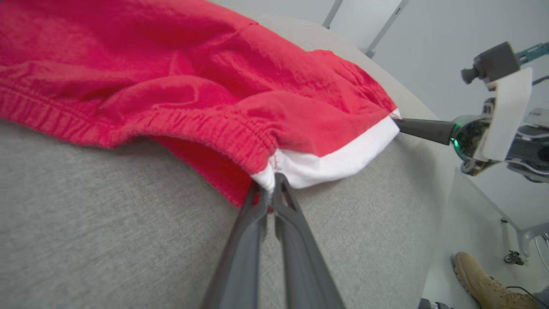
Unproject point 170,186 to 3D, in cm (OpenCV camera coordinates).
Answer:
(-6.5, 1.5, 12.8)

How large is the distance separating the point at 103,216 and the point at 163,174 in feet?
0.125

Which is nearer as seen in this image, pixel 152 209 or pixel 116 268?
pixel 116 268

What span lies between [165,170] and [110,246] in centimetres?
5.1

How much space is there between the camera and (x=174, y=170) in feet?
0.442

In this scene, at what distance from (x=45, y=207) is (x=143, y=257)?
51 millimetres

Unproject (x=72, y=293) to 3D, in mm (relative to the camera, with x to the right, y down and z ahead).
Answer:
(-86, 56, 82)

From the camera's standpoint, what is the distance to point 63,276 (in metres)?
0.083

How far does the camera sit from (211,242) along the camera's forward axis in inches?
4.77

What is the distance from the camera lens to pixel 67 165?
0.353 feet

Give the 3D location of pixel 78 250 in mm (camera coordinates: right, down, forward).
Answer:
(-91, 41, 90)

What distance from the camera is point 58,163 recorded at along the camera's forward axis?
0.106 meters

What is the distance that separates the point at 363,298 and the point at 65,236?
171mm

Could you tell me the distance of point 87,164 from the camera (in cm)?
11.3

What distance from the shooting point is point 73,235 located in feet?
0.304

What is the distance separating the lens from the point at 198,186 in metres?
0.137

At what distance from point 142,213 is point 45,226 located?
0.040 meters

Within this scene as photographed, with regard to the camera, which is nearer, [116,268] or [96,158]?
[116,268]

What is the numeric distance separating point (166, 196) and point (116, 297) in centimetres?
5.3

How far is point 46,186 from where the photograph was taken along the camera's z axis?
0.098 metres
